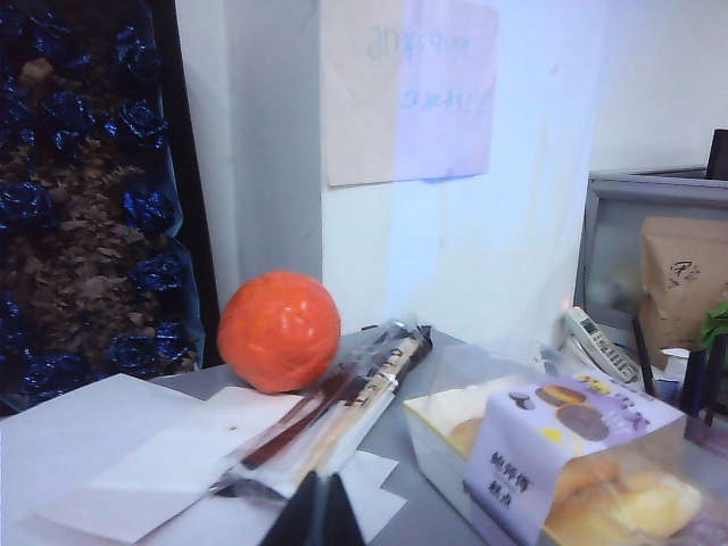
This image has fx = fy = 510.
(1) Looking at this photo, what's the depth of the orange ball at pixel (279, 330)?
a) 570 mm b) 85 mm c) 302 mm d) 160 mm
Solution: c)
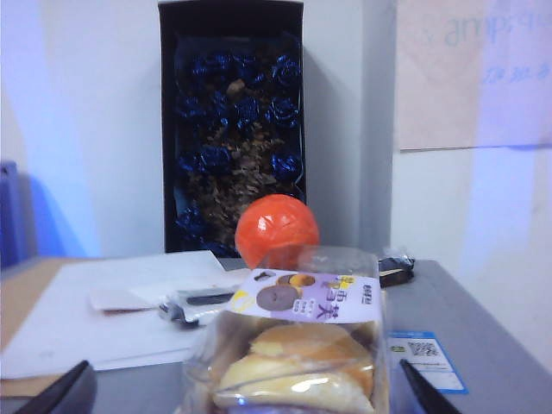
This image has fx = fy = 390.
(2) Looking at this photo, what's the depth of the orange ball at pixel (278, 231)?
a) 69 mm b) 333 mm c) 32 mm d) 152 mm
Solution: b)
